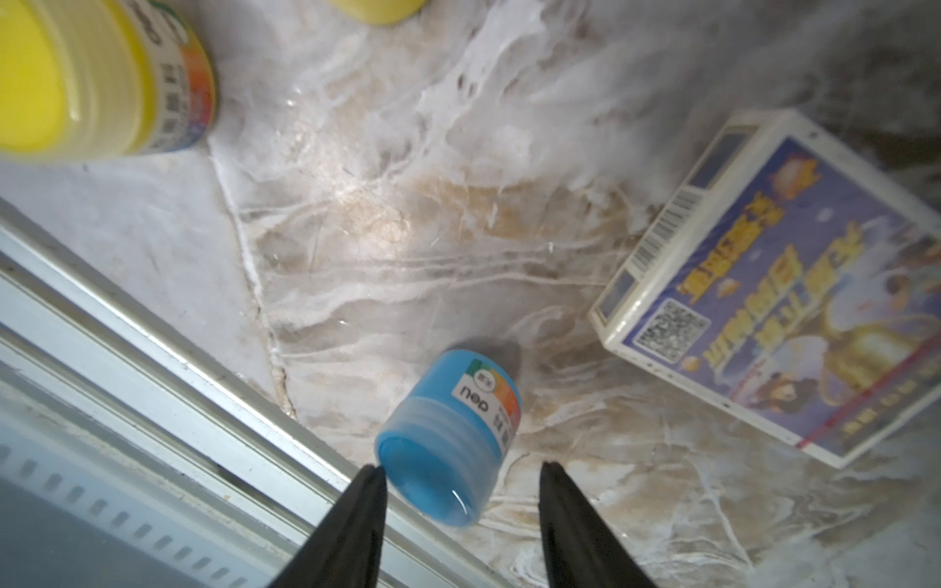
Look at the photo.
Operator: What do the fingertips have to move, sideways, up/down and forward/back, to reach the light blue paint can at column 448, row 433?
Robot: left 0.5 cm, up 1.5 cm, forward 0.2 cm
